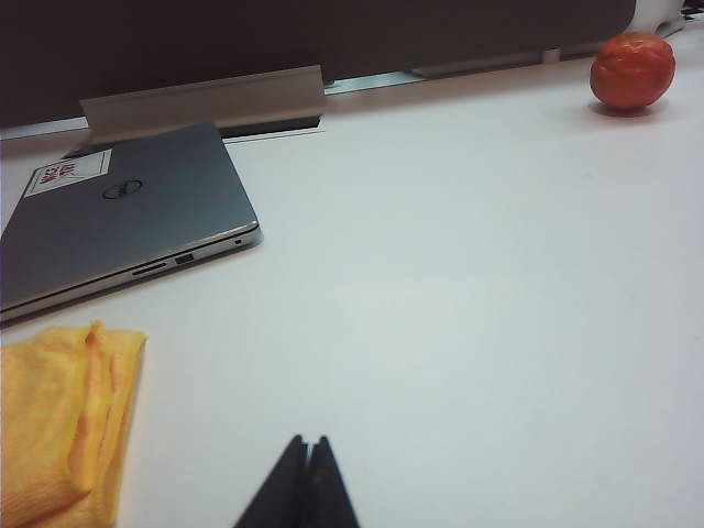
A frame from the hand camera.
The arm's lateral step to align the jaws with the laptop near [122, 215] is 0.22 m left.
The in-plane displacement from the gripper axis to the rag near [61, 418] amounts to 0.15 m left and 0.13 m down.
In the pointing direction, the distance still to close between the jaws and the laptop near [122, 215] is 0.36 m.
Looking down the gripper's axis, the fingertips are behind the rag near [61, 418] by 0.12 m.
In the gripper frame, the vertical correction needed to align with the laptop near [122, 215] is 0.13 m down.
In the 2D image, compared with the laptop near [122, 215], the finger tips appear lower.
